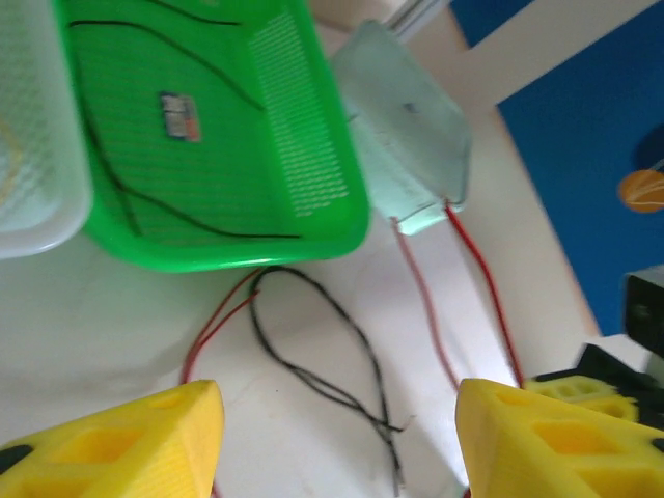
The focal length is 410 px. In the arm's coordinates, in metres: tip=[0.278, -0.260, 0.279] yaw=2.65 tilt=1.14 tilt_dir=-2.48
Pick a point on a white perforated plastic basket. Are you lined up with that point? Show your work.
White perforated plastic basket: pixel (45, 184)
Going straight down, the gripper lands at: (78, 455)
Offset right in the picture ≈ -0.074 m
Offset up in the picture ≈ 0.133 m
Picture right, in the arm's axes = (cos(yaw), sin(yaw)) = (cos(2.65), sin(2.65)) = (-0.882, 0.472)
Picture up, in the arm's axes = (-sin(yaw), cos(yaw)) = (-0.472, -0.882)
Move = offset right × picture right + offset up × picture up = -0.074 × (-0.882, 0.472) + 0.133 × (-0.472, -0.882) = (0.002, -0.152) m
Goal = tip + move = (0.278, -0.260) + (0.002, -0.152) = (0.280, -0.412) m
Distance to move = √(0.002² + (-0.152)²) = 0.152 m
Lined up (within 0.02 m)? 0.152 ≥ 0.02, so no
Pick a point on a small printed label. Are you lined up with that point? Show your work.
Small printed label: pixel (178, 108)
Going straight down, the gripper lands at: (78, 455)
Offset right in the picture ≈ 0.000 m
Offset up in the picture ≈ 0.313 m
Picture right, in the arm's axes = (cos(yaw), sin(yaw)) = (cos(2.65), sin(2.65)) = (-0.882, 0.472)
Picture up, in the arm's axes = (-sin(yaw), cos(yaw)) = (-0.472, -0.882)
Move = offset right × picture right + offset up × picture up = 0.000 × (-0.882, 0.472) + 0.313 × (-0.472, -0.882) = (-0.148, -0.276) m
Goal = tip + move = (0.278, -0.260) + (-0.148, -0.276) = (0.130, -0.536) m
Distance to move = √((-0.148)² + (-0.276)²) = 0.313 m
Lined up (within 0.02 m)? 0.313 ≥ 0.02, so no
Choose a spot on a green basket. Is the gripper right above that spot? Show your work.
Green basket: pixel (224, 166)
Going straight down, the gripper lands at: (78, 455)
Offset right in the picture ≈ 0.059 m
Offset up in the picture ≈ 0.271 m
Picture right, in the arm's axes = (cos(yaw), sin(yaw)) = (cos(2.65), sin(2.65)) = (-0.882, 0.472)
Picture up, in the arm's axes = (-sin(yaw), cos(yaw)) = (-0.472, -0.882)
Move = offset right × picture right + offset up × picture up = 0.059 × (-0.882, 0.472) + 0.271 × (-0.472, -0.882) = (-0.180, -0.211) m
Goal = tip + move = (0.278, -0.260) + (-0.180, -0.211) = (0.098, -0.471) m
Distance to move = √((-0.180)² + (-0.211)²) = 0.277 m
Lined up (within 0.02 m)? 0.277 ≥ 0.02, so no
